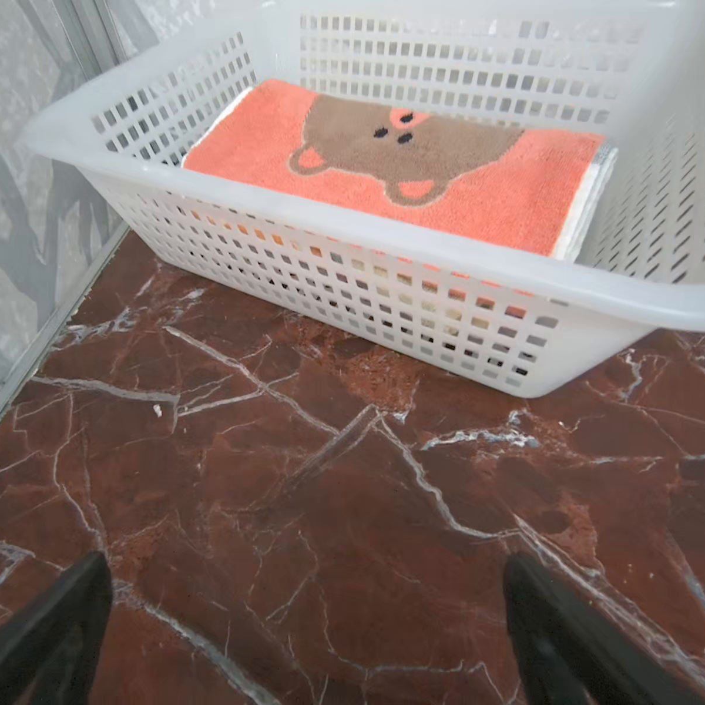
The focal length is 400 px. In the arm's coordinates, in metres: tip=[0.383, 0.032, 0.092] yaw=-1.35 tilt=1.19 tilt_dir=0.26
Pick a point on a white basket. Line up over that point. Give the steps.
White basket: at (675, 77)
Going straight down, the gripper lands at: (327, 637)
Gap right in the image ≈ 0.224 m
Gap up in the image ≈ 0.242 m
Image right, in the arm's axes = (cos(yaw), sin(yaw)) = (cos(-1.35), sin(-1.35)) = (0.219, -0.976)
Image up, in the arm's axes = (-sin(yaw), cos(yaw)) = (0.976, 0.219)
Move = gap right · image right + gap up · image up = 0.224 · (0.219, -0.976) + 0.242 · (0.976, 0.219) = (0.285, -0.166) m
New position = tip + move = (0.383, 0.032) + (0.285, -0.166) = (0.668, -0.134) m
Distance to move = √(0.285² + (-0.166)²) = 0.330 m
Lined up to begin with (within 0.02 m)? 0.330 ≥ 0.02, so no
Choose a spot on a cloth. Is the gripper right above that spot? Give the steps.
Cloth: at (506, 187)
Going straight down, the gripper lands at: (327, 637)
Gap right in the image ≈ 0.117 m
Gap up in the image ≈ 0.191 m
Image right, in the arm's axes = (cos(yaw), sin(yaw)) = (cos(-1.35), sin(-1.35)) = (0.219, -0.976)
Image up, in the arm's axes = (-sin(yaw), cos(yaw)) = (0.976, 0.219)
Move = gap right · image right + gap up · image up = 0.117 · (0.219, -0.976) + 0.191 · (0.976, 0.219) = (0.212, -0.072) m
New position = tip + move = (0.383, 0.032) + (0.212, -0.072) = (0.595, -0.040) m
Distance to move = √(0.212² + (-0.072)²) = 0.224 m
Lined up (within 0.02 m)? 0.224 ≥ 0.02, so no
